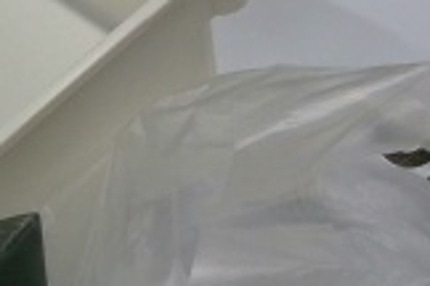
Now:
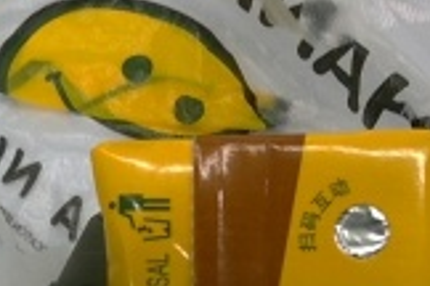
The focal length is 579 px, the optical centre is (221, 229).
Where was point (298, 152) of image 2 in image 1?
moved
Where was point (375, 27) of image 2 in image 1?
out of view
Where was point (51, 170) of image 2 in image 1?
out of view
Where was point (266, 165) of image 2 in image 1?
moved
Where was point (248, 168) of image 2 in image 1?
moved
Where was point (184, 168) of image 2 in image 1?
moved
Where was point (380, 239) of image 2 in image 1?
out of view
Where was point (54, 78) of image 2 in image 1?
out of view
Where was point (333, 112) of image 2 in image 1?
out of view
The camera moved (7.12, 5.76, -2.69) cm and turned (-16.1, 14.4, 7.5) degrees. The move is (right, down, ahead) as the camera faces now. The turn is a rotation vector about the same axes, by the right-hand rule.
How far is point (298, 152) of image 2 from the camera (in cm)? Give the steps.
Match in image 1: it moved, so can't triangulate
Depth: about 7.3 cm
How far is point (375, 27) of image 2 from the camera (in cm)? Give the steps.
Match in image 1: out of view, so can't triangulate
Depth: about 18.7 cm
